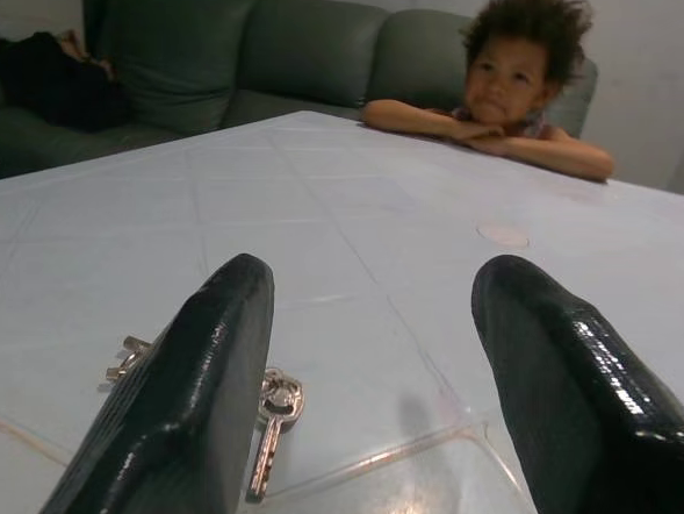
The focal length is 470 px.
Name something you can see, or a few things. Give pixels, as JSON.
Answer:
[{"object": "keys", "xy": [265, 412]}]

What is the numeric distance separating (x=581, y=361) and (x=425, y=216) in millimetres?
402

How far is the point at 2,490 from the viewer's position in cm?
15.7

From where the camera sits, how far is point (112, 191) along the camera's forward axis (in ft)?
1.289

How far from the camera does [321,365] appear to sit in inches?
9.33

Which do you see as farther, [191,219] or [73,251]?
[191,219]

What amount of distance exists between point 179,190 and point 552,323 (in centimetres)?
39.6

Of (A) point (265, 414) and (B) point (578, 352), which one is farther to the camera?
(A) point (265, 414)

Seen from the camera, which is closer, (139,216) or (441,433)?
(441,433)

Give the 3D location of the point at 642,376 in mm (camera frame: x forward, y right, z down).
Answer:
(62, 40, 16)

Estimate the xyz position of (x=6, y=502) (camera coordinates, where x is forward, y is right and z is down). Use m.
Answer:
(0.153, -0.108, 0.079)

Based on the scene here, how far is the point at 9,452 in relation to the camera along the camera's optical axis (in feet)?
0.554

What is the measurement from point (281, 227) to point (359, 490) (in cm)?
23.9

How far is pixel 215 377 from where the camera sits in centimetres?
6.1

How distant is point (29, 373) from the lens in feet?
0.664

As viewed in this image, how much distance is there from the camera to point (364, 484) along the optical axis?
181mm

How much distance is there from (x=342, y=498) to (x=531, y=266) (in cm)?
12.3

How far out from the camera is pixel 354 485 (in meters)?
0.180
